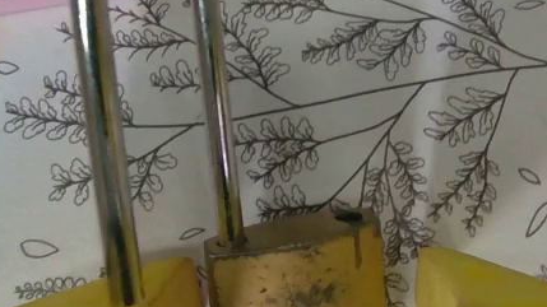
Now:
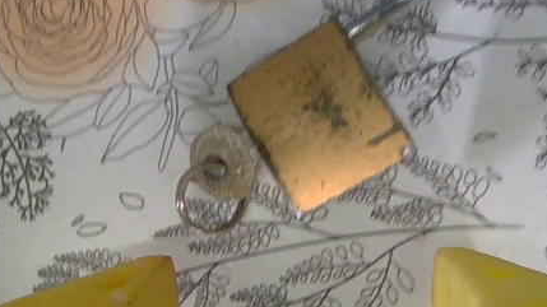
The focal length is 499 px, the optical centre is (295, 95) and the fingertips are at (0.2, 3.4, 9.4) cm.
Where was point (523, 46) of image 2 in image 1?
[229, 127]
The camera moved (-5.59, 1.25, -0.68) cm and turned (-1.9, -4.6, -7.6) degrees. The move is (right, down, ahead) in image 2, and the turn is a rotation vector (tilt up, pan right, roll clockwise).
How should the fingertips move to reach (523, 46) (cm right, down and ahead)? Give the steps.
Match in image 1: (229, 127)
Lens distortion: small
Without the rotation = (229, 127) rotated by (1.9, 4.6, 7.6) degrees = (267, 104)
Disparity in x = 267 - 523 = -256 px
Pixels from centre = 267 - 295 = -28 px
Depth = (focal length × move right - pixels from centre × move ahead) / disparity = (499 × (-5.59) - (-28) × (-0.68)) / (-256) = (-2789.41 - 19.04) / (-256) = -2808.45 / (-256) = 11.0 cm
Right of the camera = (x - centre x) × depth / focal length = (523 - 295) × 11.0 / 499 = 5.0 cm
Down from the camera = (y - centre y) × depth / focal length = (46 - 95) × 11.0 / 499 = -1.1 cm
Offset = (right, down, depth) - fingertips = (5.0, -1.1, 11.0) - (0.2, 3.4, 9.4) = (4.8, -4.5, 1.6) cm
Is that point where the fingertips would close? no
